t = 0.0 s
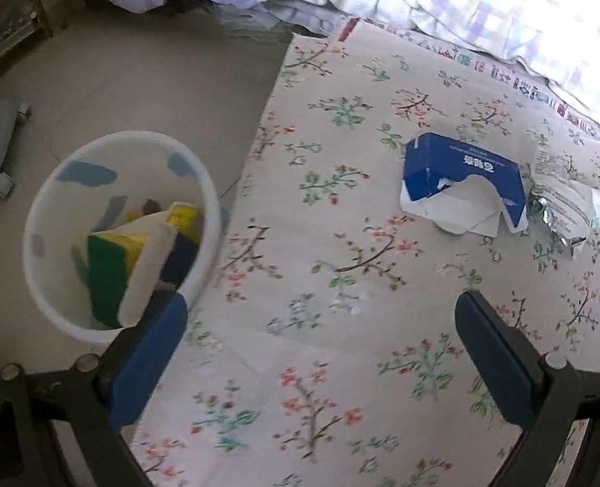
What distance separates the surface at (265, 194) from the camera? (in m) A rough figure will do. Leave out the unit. 0.23
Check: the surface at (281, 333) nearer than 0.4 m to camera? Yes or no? yes
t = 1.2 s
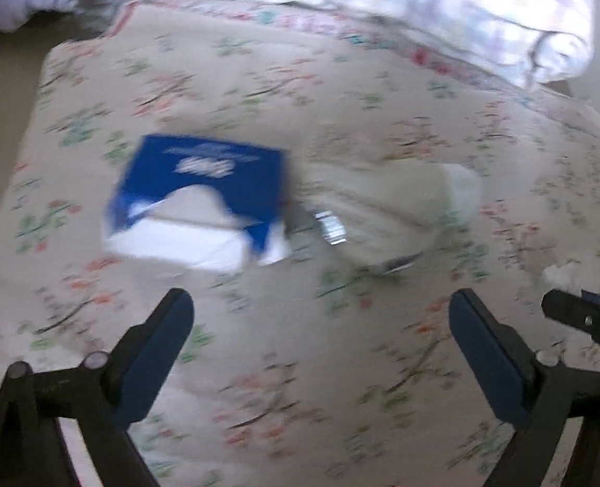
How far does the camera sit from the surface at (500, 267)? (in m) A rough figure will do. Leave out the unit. 0.20
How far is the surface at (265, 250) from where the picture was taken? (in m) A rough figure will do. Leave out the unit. 0.16
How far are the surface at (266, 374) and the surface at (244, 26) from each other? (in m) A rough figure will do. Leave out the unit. 0.28
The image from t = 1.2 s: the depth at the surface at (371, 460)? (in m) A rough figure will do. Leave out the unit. 0.14
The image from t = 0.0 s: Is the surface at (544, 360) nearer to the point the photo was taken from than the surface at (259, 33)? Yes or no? yes
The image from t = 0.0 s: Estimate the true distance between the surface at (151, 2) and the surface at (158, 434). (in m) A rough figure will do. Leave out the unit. 0.99
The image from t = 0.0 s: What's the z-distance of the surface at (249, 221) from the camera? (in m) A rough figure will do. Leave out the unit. 0.22
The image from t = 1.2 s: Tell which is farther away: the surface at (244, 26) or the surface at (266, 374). surface at (244, 26)
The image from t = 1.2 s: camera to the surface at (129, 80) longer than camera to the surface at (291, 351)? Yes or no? yes
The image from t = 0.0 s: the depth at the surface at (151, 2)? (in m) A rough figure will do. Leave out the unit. 0.65
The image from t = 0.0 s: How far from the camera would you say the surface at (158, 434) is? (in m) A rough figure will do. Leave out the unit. 0.16
